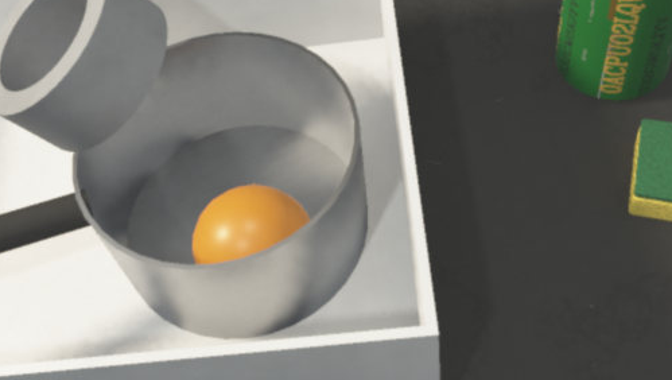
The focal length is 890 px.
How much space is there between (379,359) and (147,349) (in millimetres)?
183

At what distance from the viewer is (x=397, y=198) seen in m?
0.593

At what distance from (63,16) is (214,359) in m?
0.250

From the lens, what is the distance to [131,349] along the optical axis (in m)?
0.553

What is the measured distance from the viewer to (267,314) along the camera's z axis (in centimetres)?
52.7

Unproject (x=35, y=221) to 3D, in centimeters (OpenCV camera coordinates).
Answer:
(-16.8, 1.8, 49.4)

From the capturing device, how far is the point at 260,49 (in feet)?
1.860

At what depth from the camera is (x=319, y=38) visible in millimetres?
669

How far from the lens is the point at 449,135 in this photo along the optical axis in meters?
0.621

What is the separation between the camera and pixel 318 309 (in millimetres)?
554

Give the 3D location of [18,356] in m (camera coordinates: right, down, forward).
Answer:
(-0.199, 0.104, 0.559)

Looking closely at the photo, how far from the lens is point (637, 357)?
0.521 m

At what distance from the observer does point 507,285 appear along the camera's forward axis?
554 mm

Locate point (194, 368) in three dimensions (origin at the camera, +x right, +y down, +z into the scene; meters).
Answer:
(-0.068, 0.085, 0.429)

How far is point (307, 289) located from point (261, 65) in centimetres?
15.3
